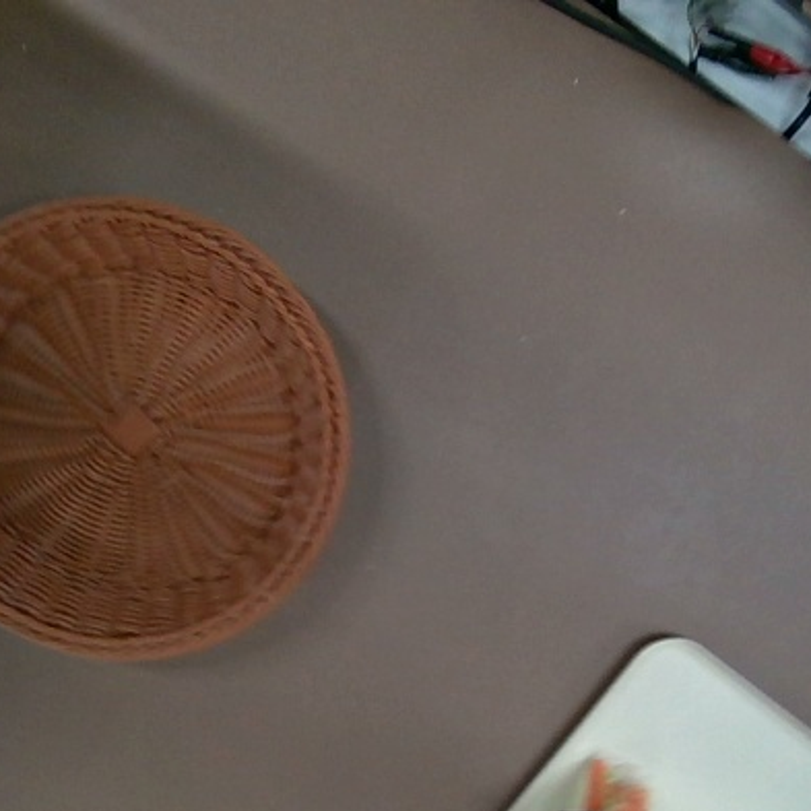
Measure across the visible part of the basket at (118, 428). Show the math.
Actual size ~ 29.0 cm
Opposite edges: (115, 199), (115, 657)
Size in pixels = 657 - 199 = 458 px
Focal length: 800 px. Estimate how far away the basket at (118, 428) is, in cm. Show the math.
Distance from the camera = focal length * actual size / size in pixels = 800 * 29.0 / 458 = 50.7 cm
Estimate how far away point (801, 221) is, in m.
0.572
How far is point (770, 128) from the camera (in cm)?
56.2
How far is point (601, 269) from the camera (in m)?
0.567
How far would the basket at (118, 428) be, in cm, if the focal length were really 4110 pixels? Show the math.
Distance from the camera = focal length * actual size / size in pixels = 4110 * 29.0 / 458 = 260.2 cm
